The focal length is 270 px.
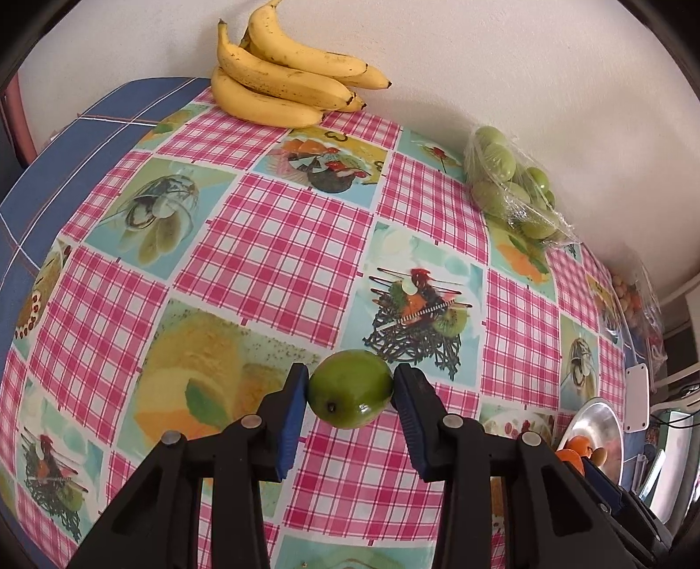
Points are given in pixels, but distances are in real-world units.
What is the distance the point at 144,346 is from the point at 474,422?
0.192m

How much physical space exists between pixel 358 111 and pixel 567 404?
0.457 m

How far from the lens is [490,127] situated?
0.271 metres

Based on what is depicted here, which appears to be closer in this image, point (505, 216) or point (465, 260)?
point (465, 260)

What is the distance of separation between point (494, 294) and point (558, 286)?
0.135m

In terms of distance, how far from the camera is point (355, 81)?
0.269 metres

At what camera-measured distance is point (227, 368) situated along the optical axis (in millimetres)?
152

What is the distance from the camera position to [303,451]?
142 mm

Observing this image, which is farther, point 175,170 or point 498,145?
point 498,145

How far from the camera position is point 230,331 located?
16.3 cm

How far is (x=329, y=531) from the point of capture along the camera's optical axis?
118 mm

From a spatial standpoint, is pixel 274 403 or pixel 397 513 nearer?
pixel 274 403

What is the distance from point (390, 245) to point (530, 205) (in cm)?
17.4

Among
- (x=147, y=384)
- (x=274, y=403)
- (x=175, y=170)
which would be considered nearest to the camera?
(x=274, y=403)

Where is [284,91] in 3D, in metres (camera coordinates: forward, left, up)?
(0.236, 0.071, 0.213)

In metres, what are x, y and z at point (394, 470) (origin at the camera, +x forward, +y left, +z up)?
(0.148, -0.030, -0.123)

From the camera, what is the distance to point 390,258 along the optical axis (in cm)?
22.1

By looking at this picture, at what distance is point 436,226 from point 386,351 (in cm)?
13.6

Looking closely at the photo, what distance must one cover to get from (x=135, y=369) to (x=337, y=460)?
14.7cm

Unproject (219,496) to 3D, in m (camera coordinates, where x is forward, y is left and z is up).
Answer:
(0.044, 0.031, -0.050)

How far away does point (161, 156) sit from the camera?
0.213 m

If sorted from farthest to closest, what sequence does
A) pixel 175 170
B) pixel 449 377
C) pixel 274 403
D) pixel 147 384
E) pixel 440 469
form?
pixel 175 170 → pixel 449 377 → pixel 147 384 → pixel 274 403 → pixel 440 469

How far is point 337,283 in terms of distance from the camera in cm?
19.8
